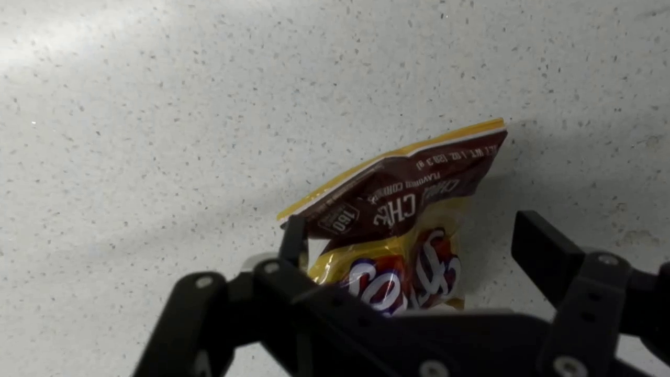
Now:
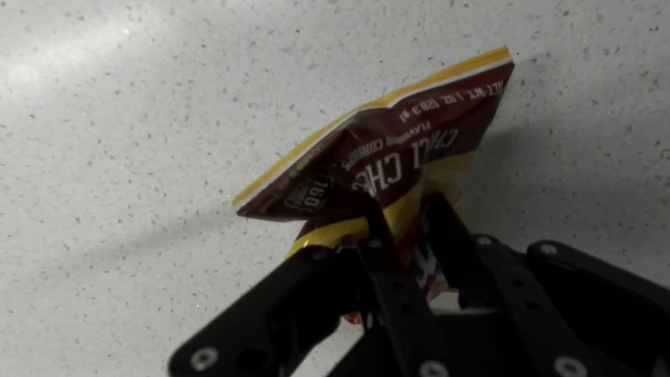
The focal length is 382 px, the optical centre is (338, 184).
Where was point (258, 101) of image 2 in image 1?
[295, 137]
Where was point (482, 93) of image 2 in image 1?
[481, 153]
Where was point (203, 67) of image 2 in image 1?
[252, 106]
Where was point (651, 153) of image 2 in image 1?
[609, 205]
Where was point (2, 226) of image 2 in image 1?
[56, 224]
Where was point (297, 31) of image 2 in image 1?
[334, 84]
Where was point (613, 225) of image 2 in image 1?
hidden
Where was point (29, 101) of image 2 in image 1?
[97, 120]
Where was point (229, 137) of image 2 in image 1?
[268, 164]
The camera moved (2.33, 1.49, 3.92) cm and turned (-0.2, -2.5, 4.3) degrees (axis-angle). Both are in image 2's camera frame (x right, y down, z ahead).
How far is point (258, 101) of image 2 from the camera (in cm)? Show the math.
In image 1: (295, 137)
Lens distortion: small
Without the rotation = (295, 137) rotated by (0.2, 2.5, -4.3) degrees = (308, 139)
Shift in x = 308 − 258 = 50 px
Pixels from centre = 308 − 338 = -30 px
Depth = (focal length × move right − pixels from centre × move ahead) ÷ shift = (382 × 2.33 − (-30) × 3.92) ÷ 50 = (890.06 − (-117.6)) ÷ 50 = 1007.66 ÷ 50 = 20.2 cm
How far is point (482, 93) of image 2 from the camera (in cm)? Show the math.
In image 1: (481, 153)
Lens distortion: small
Without the rotation = (481, 153) rotated by (0.2, 2.5, -4.3) degrees = (498, 140)
Shift in y = 140 − 93 = 47 px
Pixels from centre = 140 − 184 = -44 px
Depth = (focal length × move down − pixels from centre × move ahead) ÷ shift = (382 × 1.49 − (-44) × 3.92) ÷ 47 = (569.18 − (-172.48)) ÷ 47 = 741.66 ÷ 47 = 15.8 cm
